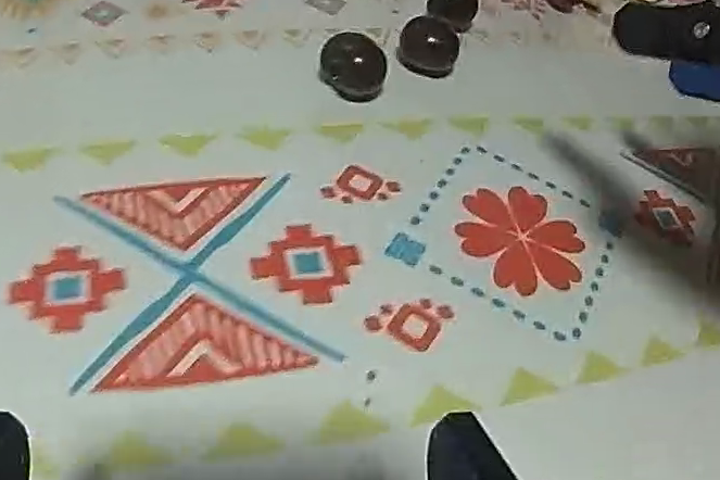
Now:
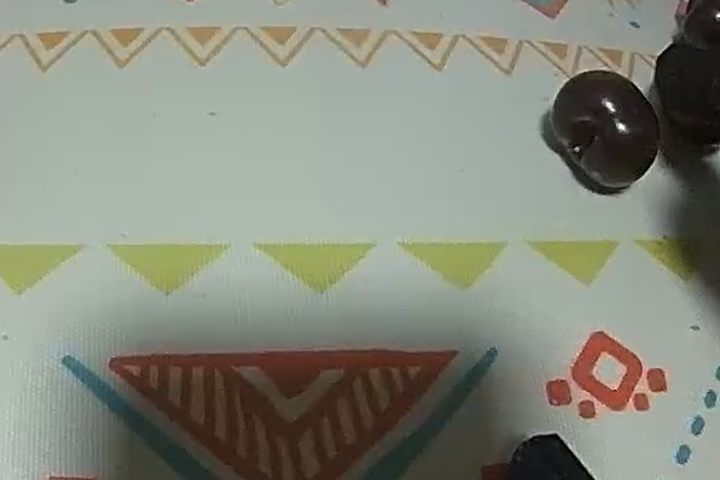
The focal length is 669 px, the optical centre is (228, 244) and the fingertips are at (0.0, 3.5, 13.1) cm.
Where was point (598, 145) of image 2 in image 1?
[345, 73]
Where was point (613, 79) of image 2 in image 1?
[354, 37]
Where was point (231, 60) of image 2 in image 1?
[132, 56]
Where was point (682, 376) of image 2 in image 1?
[412, 185]
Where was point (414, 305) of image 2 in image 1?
[242, 158]
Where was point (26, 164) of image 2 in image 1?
[20, 115]
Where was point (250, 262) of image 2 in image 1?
[150, 147]
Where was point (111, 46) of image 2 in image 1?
[61, 54]
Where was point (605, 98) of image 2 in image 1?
[345, 46]
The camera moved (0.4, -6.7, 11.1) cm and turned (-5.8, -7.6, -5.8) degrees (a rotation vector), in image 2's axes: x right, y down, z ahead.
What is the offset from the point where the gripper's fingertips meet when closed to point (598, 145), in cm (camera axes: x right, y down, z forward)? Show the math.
Match in image 1: (345, 73)
Lens distortion: significant, but it mostly cancels in the depth
Without the rotation = (345, 73) rotated by (5.8, 7.6, 5.8) degrees = (466, 10)
Shift in y = 10 - 145 = -135 px
Pixels from centre = 10 - 244 = -234 px
Depth = (focal length * move down - pixels from centre * move ahead) / shift = (669 * (-6.7) - (-234) * 11.1) / (-135) = (-4482.3 - (-2597.4)) / (-135) = -1884.9 / (-135) = 14.0 cm
Right of the camera ≈ 8.8 cm
Down from the camera ≈ -2.3 cm
From the fingertips = (right, down, depth) - fingertips = (8.8, -2.3, 14.0) - (0.0, 3.5, 13.1) = (8.8, -5.8, 0.9) cm
Would closing now pinch that exact spot? no
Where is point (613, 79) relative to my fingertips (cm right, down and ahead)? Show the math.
Match in image 1: (354, 37)
Lens distortion: too large to triangulate
Estimated depth ≈ 13.9 cm
Right of the camera ≈ 9.3 cm
Down from the camera ≈ -4.0 cm
From the fingertips = (right, down, depth) - fingertips = (9.3, -4.0, 13.9) - (0.0, 3.5, 13.1) = (9.3, -7.5, 0.8) cm
Would closing now pinch that exact spot? no
